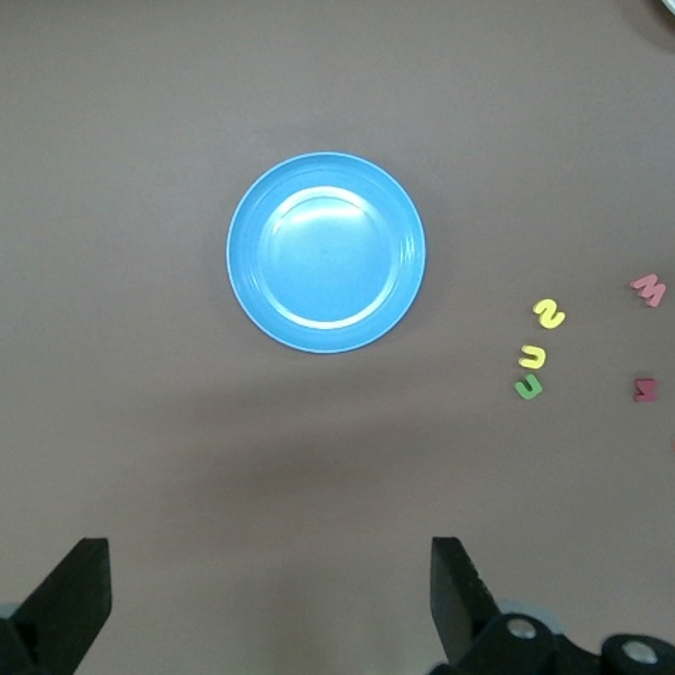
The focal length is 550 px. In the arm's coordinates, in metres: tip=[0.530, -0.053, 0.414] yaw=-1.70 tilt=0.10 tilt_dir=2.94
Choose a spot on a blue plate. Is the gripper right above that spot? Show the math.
Blue plate: at (325, 238)
Spot straight below the gripper: (299, 331)
Error right in the image ≈ 0.029 m
Error up in the image ≈ 0.093 m
Image right, in the arm's axes = (cos(yaw), sin(yaw)) = (cos(-1.70), sin(-1.70)) = (-0.129, -0.992)
Image up, in the arm's axes = (-sin(yaw), cos(yaw)) = (0.992, -0.129)
Move = error right · image right + error up · image up = 0.029 · (-0.129, -0.992) + 0.093 · (0.992, -0.129) = (0.089, -0.041) m
Goal = tip + move = (0.530, -0.053) + (0.089, -0.041) = (0.619, -0.094) m
Distance to move = √(0.089² + (-0.041)²) = 0.098 m
Lined up (within 0.02 m)? 0.098 ≥ 0.02, so no
